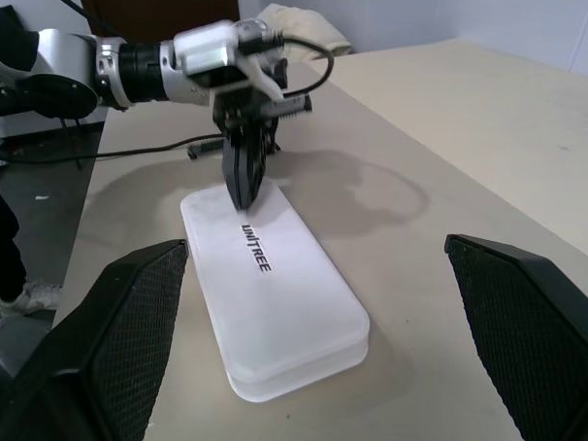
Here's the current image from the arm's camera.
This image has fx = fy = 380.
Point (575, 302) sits 65 mm from the camera.
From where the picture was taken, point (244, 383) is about 200 mm away.
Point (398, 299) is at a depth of 256 mm.
